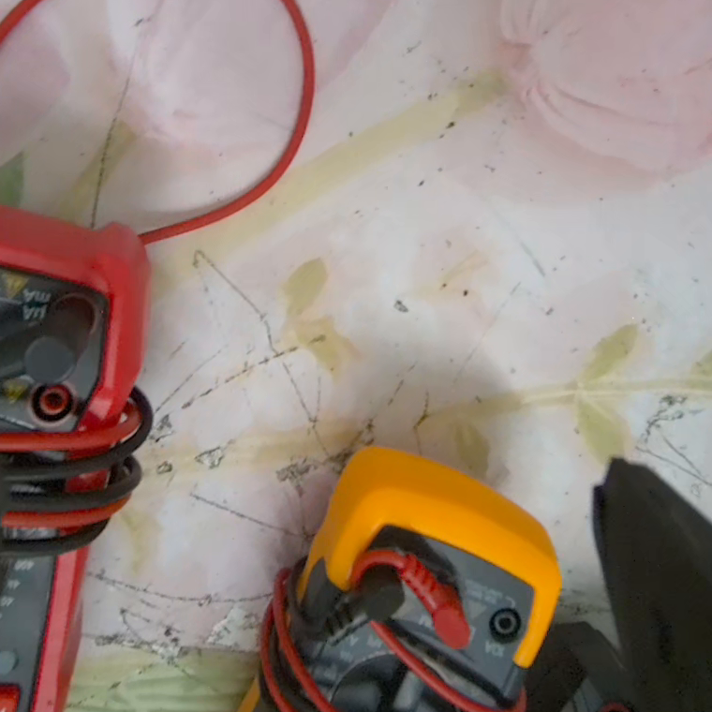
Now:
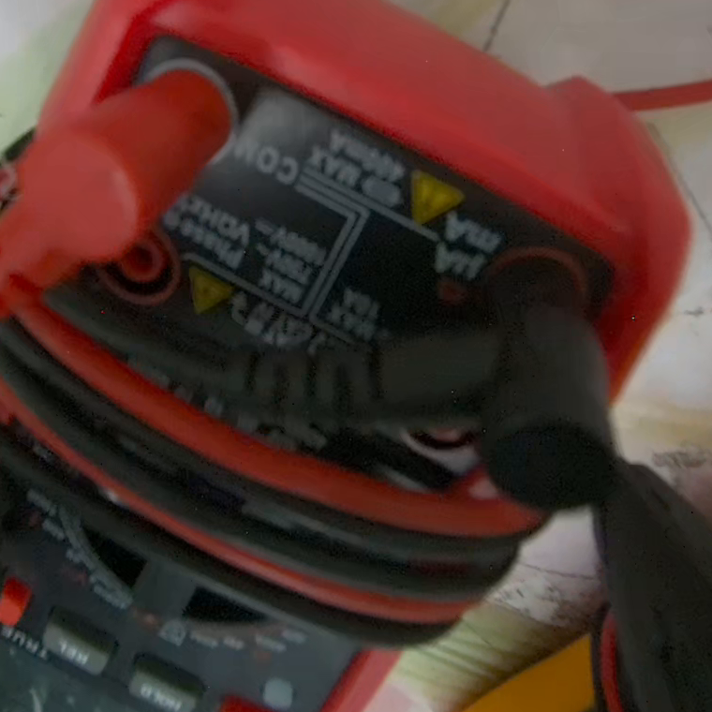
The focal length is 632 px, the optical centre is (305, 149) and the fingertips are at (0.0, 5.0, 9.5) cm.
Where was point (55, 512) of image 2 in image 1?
out of view
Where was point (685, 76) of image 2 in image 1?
[192, 215]
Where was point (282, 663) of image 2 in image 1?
[0, 633]
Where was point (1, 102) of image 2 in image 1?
out of view
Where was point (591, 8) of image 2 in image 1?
[144, 193]
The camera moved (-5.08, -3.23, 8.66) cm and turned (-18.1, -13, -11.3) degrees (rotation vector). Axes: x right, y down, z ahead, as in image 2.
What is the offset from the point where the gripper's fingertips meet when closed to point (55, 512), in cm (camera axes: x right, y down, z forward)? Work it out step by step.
In image 1: out of view, so can't triangulate
Depth by eye ≈ 9.1 cm
Right of the camera ≈ -3.6 cm
Down from the camera ≈ 4.9 cm
Offset = (right, down, depth) − fingertips = (-3.6, 4.9, 9.1) − (0.0, 5.0, 9.5) = (-3.6, -0.1, -0.4) cm
Is that point where the fingertips would close? maybe
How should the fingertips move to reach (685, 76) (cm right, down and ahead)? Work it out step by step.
In image 1: (192, 215)
Lens distortion: small
With the camera's turn undone = (192, 215) rotated by (18.1, 13, 11.3) degrees = (345, 5)
Disparity in x = 345 − 685 = -340 px
Pixels from centre = 345 − 305 = 40 px
Depth = (focal length × move right − pixels from centre × move ahead) ÷ disparity = (632 × (-5.08) − 40 × 8.66) ÷ (-340) = (-3210.56 − 346.4) ÷ (-340) = -3556.96 ÷ (-340) = 10.5 cm
Right of the camera = (x − centre x) × depth ÷ focal length = (685 − 305) × 10.5 ÷ 632 = 6.3 cm
Down from the camera = (y − centre y) × depth ÷ focal length = (76 − 149) × 10.5 ÷ 632 = -1.2 cm
Offset = (right, down, depth) − fingertips = (6.3, -1.2, 10.5) − (0.0, 5.0, 9.5) = (6.3, -6.2, 1.0) cm
Is that point where the fingertips would close? no
